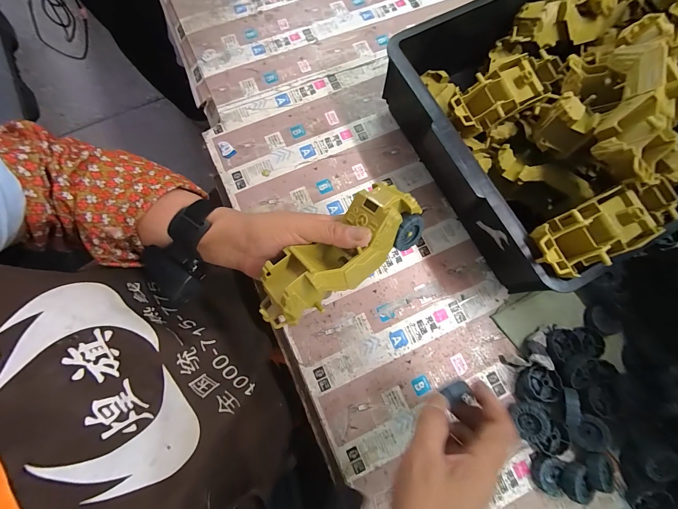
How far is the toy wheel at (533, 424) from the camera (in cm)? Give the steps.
Opposite edges: (513, 420), (553, 420)
Real size ≈ 4.6 cm
Size in the image = 553 - 513 = 40 px
Focal length ≈ 290 px
Depth = focal length * real size / size in the image = 290 * 4.6 / 40 = 33.4 cm
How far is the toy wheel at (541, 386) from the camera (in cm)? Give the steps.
Opposite edges: (514, 389), (563, 389)
Real size ≈ 5.8 cm
Size in the image = 563 - 514 = 49 px
Depth = focal length * real size / size in the image = 290 * 5.8 / 49 = 34.3 cm
